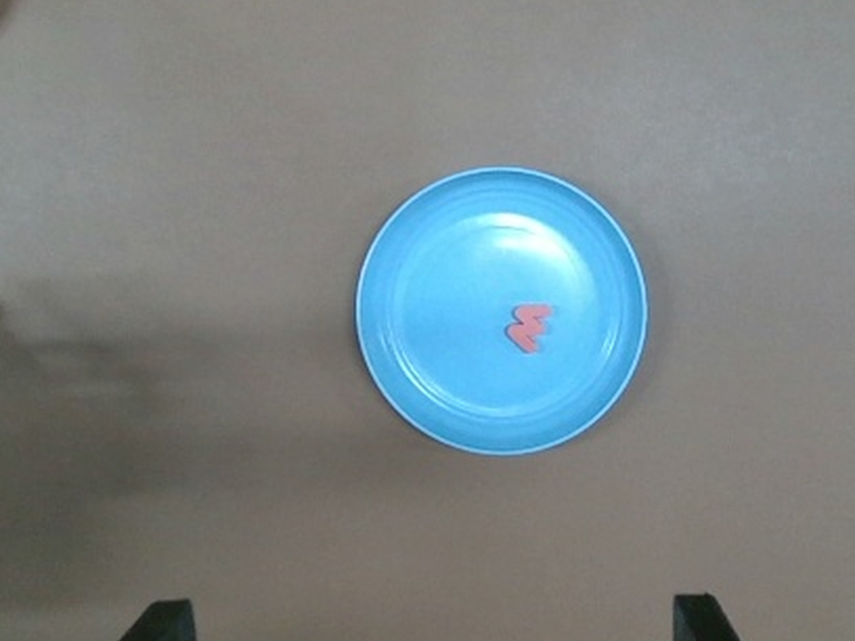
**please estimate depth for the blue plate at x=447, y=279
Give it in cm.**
56.6

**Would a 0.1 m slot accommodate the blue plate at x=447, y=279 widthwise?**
no

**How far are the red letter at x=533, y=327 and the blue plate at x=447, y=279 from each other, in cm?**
6.8

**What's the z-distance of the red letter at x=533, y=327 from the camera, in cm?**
56.6

